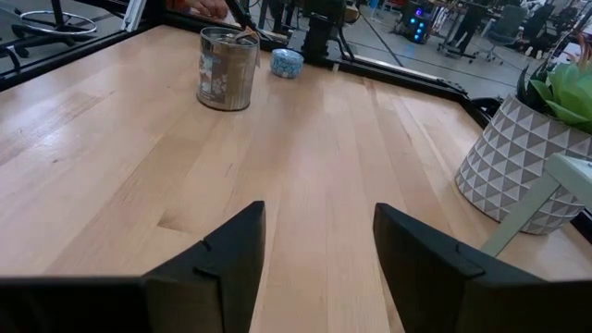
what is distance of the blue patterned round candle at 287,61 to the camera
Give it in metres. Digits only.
0.553
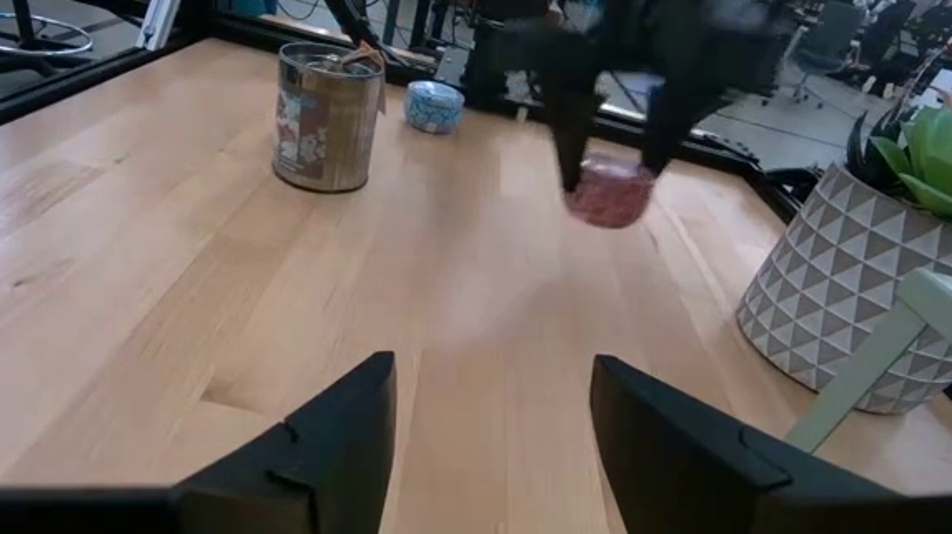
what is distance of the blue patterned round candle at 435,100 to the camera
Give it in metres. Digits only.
0.553
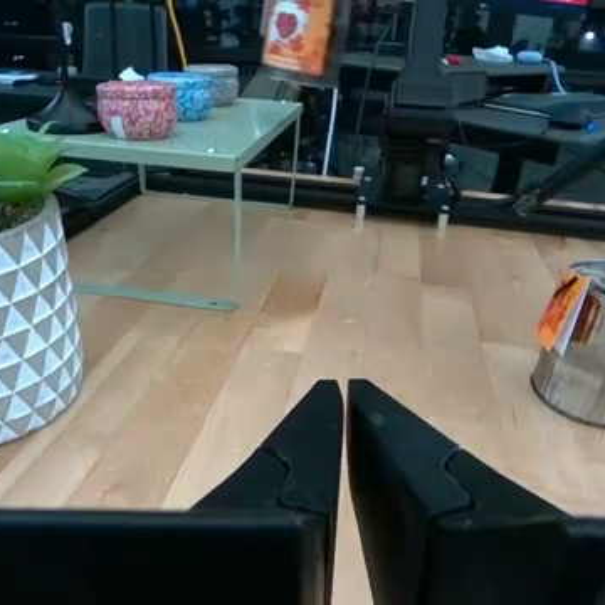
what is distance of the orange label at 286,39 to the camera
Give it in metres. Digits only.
0.502
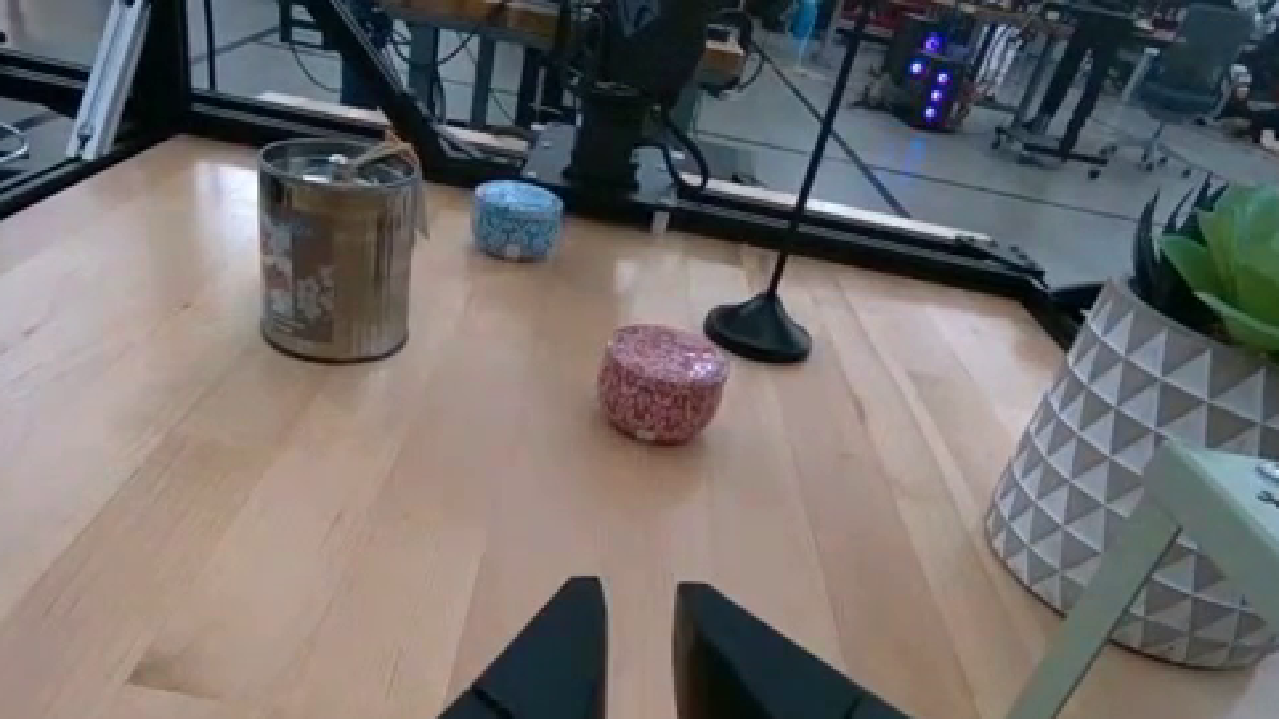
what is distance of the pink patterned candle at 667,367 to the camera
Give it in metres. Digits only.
0.411
